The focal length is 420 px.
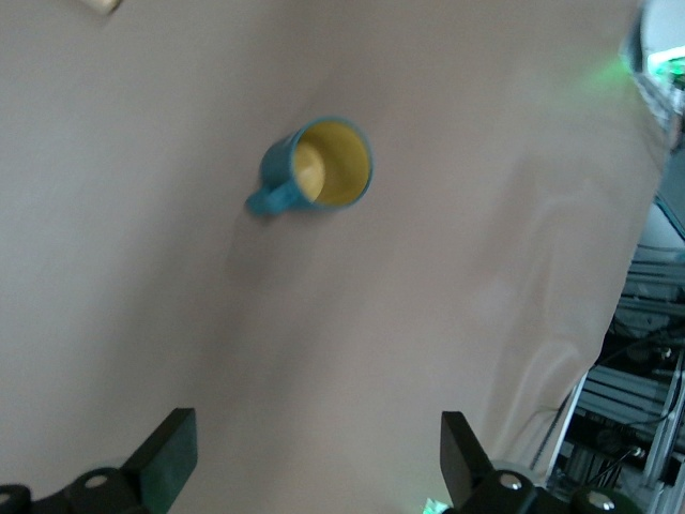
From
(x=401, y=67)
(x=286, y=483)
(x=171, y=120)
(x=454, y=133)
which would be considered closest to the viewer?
(x=171, y=120)

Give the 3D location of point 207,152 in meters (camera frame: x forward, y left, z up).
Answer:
(0.406, 0.136, 0.107)

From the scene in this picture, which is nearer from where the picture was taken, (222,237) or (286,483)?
(222,237)

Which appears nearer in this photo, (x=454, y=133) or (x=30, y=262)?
(x=30, y=262)

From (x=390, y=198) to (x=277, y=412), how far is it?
0.286 metres

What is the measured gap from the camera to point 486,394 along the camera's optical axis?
2.075 feet

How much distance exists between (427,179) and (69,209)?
1.313 feet

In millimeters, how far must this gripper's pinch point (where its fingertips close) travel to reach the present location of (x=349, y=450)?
391

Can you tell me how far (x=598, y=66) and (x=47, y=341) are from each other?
88.7 cm

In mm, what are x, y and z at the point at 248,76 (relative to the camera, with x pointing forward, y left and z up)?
(421, 99, 189)

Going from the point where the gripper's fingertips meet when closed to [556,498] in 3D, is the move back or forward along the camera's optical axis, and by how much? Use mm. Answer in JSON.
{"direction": "back", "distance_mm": 59}

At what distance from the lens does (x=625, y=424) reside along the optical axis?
4.506 ft

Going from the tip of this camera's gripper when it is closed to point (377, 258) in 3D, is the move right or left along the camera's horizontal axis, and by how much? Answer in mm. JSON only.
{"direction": "right", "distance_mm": 49}

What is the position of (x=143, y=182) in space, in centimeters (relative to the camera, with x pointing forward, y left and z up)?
(38.0, 18.6, 7.3)

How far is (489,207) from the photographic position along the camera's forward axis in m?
0.607

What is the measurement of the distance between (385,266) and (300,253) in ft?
0.387

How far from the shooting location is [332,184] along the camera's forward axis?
44.4 centimetres

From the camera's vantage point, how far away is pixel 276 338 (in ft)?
1.500

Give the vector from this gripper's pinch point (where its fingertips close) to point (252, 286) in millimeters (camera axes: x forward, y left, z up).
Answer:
(275, 89, 36)

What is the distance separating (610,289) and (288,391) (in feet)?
2.164

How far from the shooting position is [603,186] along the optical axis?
74.9cm

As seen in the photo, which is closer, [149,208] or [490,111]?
[149,208]

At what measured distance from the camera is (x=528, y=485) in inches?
4.04

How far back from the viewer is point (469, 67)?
1.864ft

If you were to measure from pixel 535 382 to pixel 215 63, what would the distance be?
66.2 cm

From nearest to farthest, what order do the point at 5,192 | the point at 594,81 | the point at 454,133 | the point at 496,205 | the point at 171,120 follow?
the point at 5,192 → the point at 171,120 → the point at 454,133 → the point at 496,205 → the point at 594,81

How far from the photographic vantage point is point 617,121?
0.758 m
